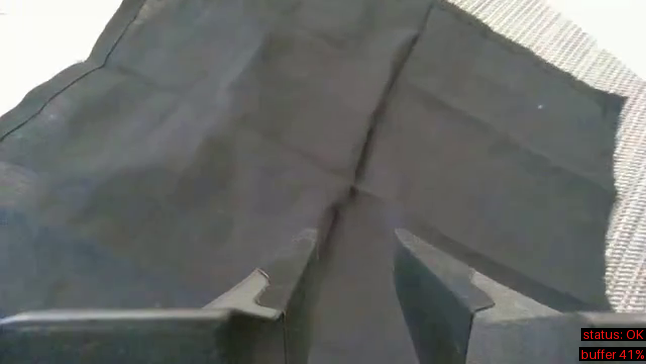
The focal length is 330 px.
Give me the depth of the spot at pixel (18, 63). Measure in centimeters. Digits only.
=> 23.2
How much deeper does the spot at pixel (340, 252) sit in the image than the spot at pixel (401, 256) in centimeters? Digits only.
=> 14.4
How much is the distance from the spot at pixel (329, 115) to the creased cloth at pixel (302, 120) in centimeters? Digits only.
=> 2.4
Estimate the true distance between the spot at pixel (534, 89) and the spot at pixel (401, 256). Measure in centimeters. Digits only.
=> 32.8
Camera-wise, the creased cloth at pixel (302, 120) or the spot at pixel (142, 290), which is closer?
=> spot at pixel (142, 290)
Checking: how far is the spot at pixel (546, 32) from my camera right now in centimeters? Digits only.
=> 36.4
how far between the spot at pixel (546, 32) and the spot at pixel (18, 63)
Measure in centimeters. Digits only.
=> 49.4
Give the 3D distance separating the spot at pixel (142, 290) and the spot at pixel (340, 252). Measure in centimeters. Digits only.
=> 13.2
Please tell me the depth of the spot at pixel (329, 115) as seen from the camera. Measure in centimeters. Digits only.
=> 27.3
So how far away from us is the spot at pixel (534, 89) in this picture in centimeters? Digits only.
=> 33.1
